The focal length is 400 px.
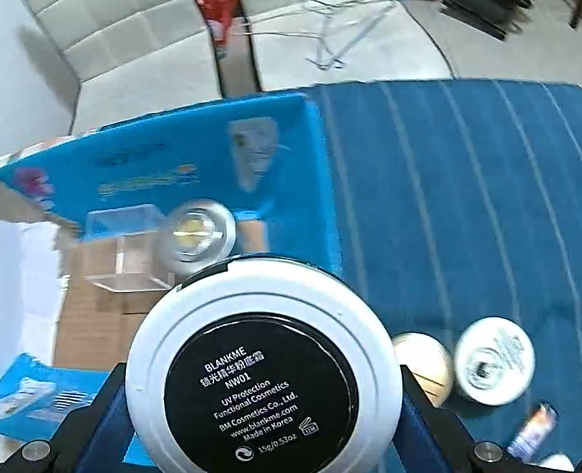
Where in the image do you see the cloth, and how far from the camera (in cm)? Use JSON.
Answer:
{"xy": [490, 213], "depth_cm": 33.8}

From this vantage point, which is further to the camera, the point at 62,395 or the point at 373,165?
the point at 373,165

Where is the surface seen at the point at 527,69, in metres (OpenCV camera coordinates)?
(0.907, -0.649, 1.241)

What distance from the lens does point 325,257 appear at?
0.24 meters

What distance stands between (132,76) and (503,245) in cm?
95.0

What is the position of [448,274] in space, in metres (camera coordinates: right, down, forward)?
(0.136, 0.030, 0.325)

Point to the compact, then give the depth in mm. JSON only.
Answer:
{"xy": [260, 388], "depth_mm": 79}

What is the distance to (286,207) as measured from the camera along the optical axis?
32.3 cm

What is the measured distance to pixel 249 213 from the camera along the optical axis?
36.3 centimetres

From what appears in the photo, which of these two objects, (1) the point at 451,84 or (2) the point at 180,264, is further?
(1) the point at 451,84

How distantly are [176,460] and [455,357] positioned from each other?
248 mm

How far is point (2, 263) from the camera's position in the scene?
323mm

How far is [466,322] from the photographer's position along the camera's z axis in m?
0.31

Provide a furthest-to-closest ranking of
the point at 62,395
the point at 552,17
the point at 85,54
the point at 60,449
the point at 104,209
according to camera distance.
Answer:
the point at 552,17, the point at 85,54, the point at 104,209, the point at 62,395, the point at 60,449

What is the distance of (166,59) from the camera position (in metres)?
0.92

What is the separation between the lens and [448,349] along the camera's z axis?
0.994 ft

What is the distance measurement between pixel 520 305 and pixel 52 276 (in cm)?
45.4

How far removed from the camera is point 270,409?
7.9 cm
